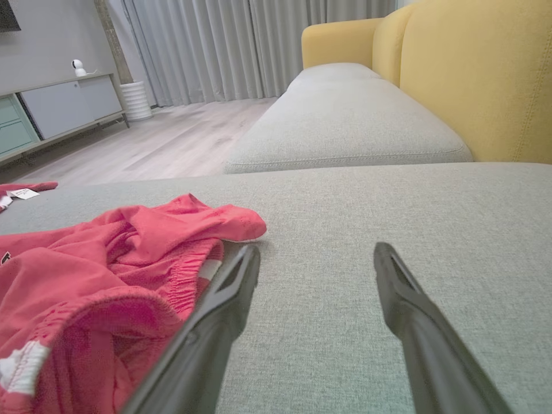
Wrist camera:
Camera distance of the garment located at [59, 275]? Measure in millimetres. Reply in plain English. Measured from the camera, the garment located at [59, 275] is 199 mm away.
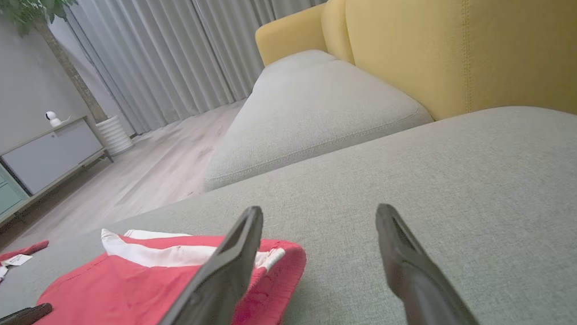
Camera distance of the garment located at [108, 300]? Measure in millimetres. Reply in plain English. Measured from the camera, the garment located at [108, 300] is 260 mm away.
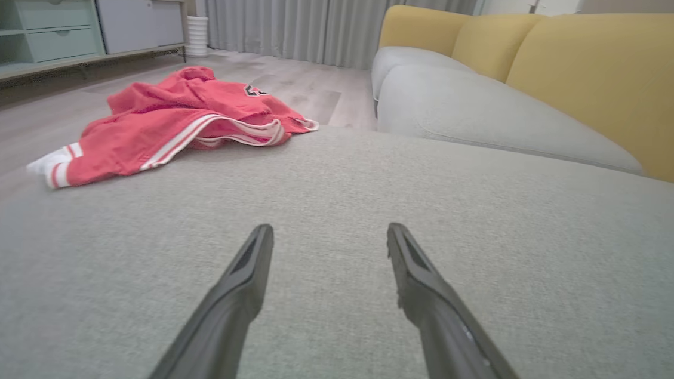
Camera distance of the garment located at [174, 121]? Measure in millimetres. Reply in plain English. Measured from the camera, the garment located at [174, 121] is 308 mm away.
